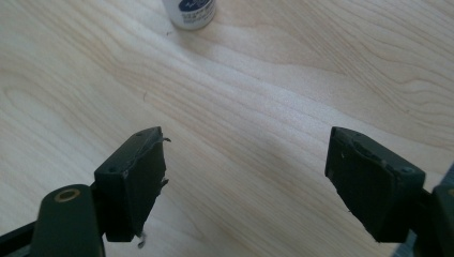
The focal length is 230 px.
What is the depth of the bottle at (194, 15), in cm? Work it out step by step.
Physical size ≈ 2.6 cm
Opposite edges: (168, 15), (213, 15)
Size in the image = 213 − 168 = 45 px
Distance from the camera = focal length × physical size ÷ size in the image = 230 × 2.6 ÷ 45 = 13.3 cm
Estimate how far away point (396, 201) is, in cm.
6.3
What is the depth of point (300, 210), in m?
0.142
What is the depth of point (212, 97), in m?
0.144
